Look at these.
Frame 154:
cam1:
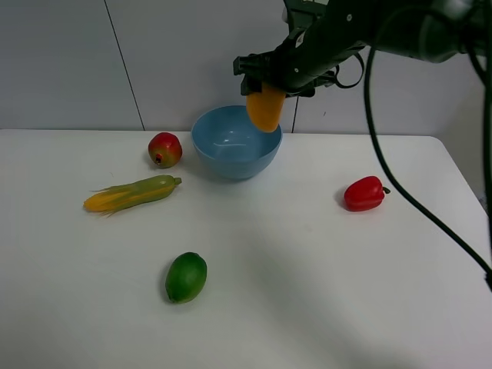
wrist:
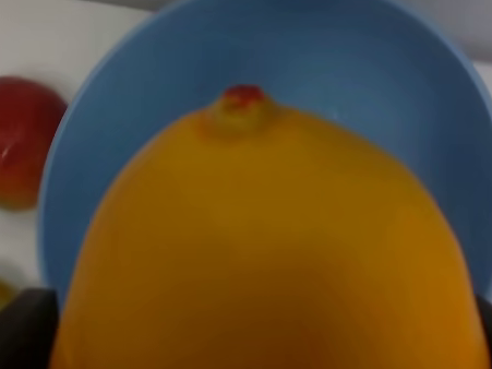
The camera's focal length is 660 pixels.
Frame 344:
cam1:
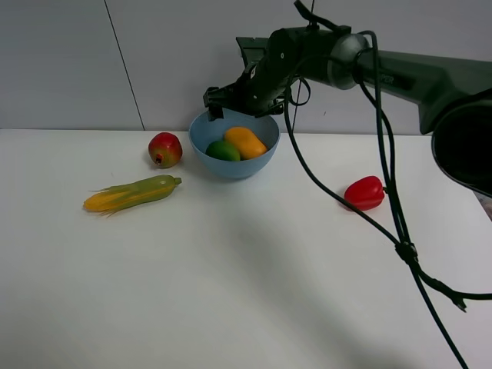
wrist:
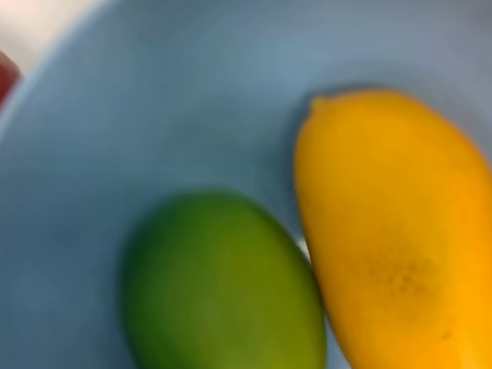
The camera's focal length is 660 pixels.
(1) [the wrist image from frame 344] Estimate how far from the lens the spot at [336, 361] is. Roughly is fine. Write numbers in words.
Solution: two hundred sixty-nine millimetres
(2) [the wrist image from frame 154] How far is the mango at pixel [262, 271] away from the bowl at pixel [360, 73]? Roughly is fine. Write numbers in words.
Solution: two hundred seventy-eight millimetres
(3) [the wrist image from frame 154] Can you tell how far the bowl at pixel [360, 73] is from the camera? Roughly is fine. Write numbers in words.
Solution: three hundred fifty-five millimetres
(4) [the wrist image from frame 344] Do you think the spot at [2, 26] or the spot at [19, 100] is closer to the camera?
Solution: the spot at [19, 100]
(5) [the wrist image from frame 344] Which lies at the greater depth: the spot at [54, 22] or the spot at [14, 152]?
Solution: the spot at [54, 22]
